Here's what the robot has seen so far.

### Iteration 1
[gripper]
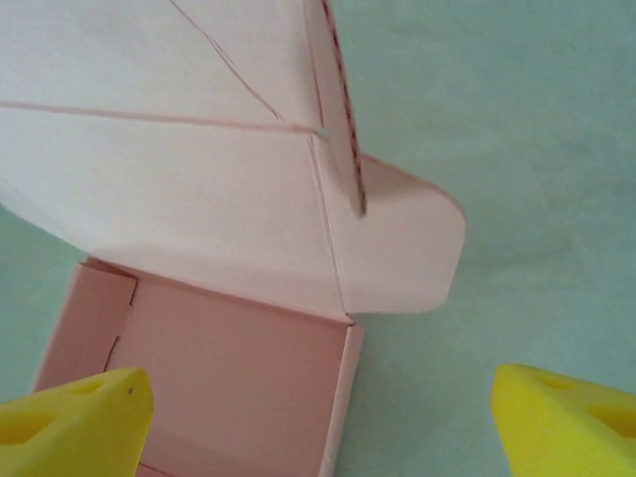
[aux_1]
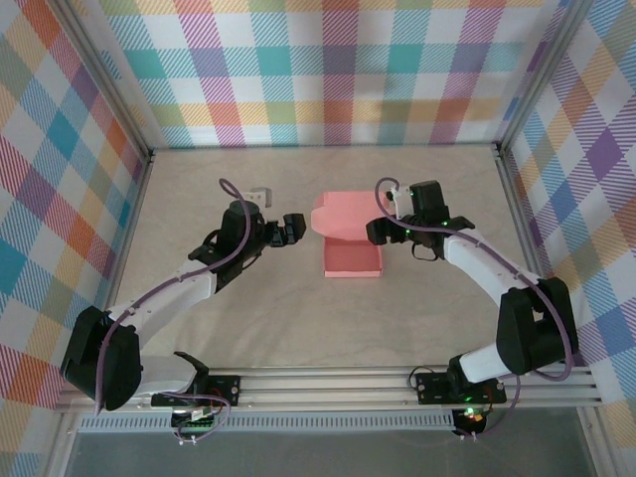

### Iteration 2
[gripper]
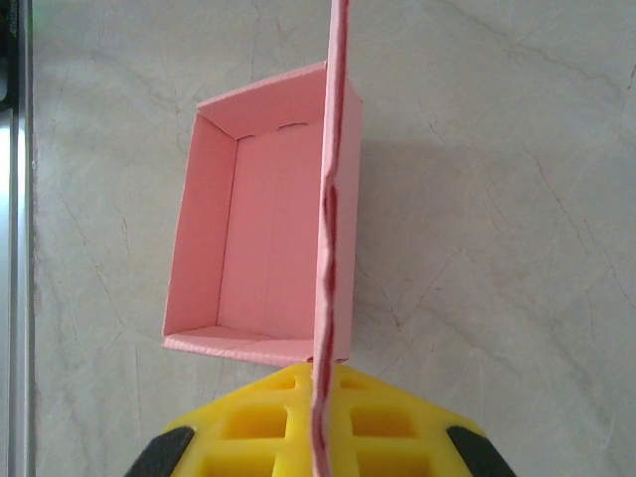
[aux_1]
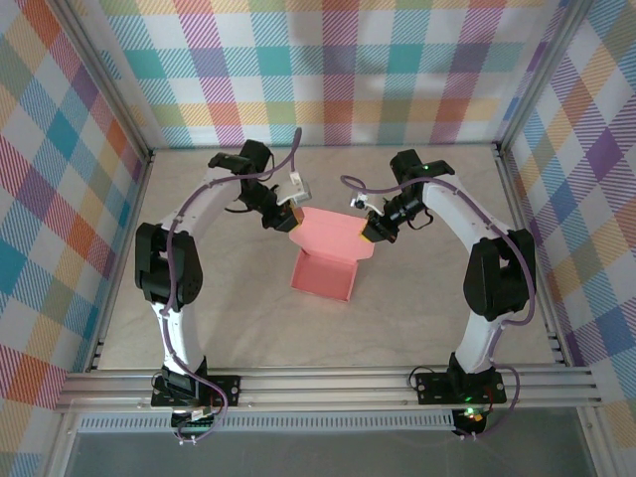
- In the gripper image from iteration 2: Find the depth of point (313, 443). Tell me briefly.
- Approximately 6.1 centimeters.
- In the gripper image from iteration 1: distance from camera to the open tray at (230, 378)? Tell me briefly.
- The open tray at (230, 378) sits about 21.4 centimeters away.
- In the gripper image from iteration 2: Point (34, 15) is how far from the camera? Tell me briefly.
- Around 39.2 centimeters.
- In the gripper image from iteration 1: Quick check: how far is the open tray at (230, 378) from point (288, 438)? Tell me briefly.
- 4.5 centimeters
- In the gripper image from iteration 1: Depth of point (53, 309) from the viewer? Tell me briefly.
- The camera is 25.3 centimeters from point (53, 309).
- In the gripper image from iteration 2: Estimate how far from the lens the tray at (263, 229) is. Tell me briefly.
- 24.7 centimeters.
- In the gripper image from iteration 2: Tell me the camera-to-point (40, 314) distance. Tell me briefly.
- Roughly 31.0 centimeters from the viewpoint.
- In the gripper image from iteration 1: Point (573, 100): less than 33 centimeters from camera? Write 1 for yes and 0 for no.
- 1
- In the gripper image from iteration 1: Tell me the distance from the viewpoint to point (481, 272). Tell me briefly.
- That's 19.7 centimeters.
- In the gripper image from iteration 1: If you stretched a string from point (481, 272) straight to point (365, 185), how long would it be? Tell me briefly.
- 12.8 centimeters or so.
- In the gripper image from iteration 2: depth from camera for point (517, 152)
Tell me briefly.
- It's about 23.3 centimeters away.
